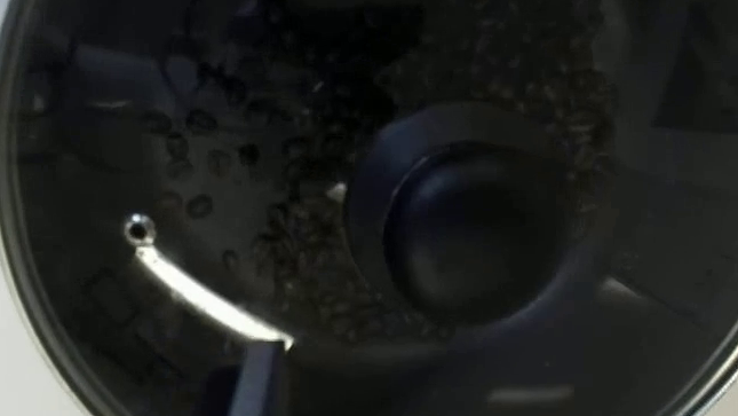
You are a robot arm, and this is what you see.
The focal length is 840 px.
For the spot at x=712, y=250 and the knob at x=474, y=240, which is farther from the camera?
spot at x=712, y=250
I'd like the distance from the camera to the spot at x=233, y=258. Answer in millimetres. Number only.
356
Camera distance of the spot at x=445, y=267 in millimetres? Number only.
206
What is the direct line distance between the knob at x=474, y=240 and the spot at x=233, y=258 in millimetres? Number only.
173
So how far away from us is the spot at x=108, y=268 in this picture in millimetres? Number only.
300
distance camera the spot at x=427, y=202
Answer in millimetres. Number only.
204
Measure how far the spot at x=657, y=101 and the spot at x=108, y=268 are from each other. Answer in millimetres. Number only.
215
